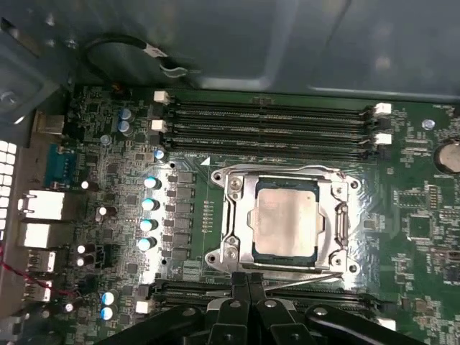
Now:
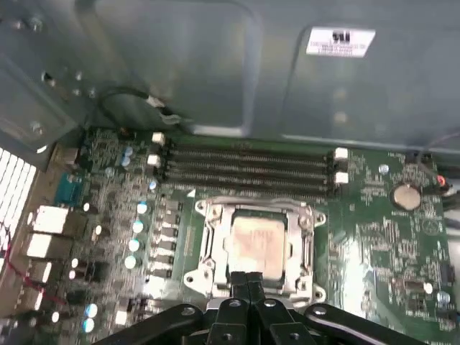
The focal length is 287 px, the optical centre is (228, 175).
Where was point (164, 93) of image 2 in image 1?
[165, 39]
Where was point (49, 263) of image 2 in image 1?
[52, 252]
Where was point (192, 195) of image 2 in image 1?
[207, 164]
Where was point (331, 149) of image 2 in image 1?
[370, 104]
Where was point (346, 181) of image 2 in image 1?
[389, 142]
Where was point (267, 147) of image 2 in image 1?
[292, 102]
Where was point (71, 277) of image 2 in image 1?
[79, 264]
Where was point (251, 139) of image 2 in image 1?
[273, 92]
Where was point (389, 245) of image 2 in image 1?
[430, 212]
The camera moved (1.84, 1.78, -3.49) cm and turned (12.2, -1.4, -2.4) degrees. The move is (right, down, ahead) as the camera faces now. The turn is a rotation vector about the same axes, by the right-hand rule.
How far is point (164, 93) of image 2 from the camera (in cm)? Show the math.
Same point in image 1: (165, 39)
Lens distortion: small
Corrected for the turn = (165, 39) rotated by (-12.2, 1.4, 2.4) degrees = (181, 106)
Disparity in x = 181 - 164 = 17 px
Pixels from centre = 181 - 228 = -47 px
Depth = (focal length · move right - pixels from centre · move ahead) / disparity = (287 · 1.84 - (-47) · (-3.49)) / 17 = (528.08 - 164.03) / 17 = 364.05 / 17 = 21.4 cm
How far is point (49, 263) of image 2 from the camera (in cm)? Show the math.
Same point in image 1: (52, 252)
Lens distortion: small
Corrected for the turn = (52, 252) rotated by (-12.2, 1.4, 2.4) degrees = (43, 313)
Disparity in y = 313 - 263 = 50 px
Pixels from centre = 313 - 175 = 138 px
Depth = (focal length · move down - pixels from centre · move ahead) / disparity = (287 · 1.78 - 138 · (-3.49)) / 50 = (510.86 - (-481.62)) / 50 = 992.48 / 50 = 19.8 cm
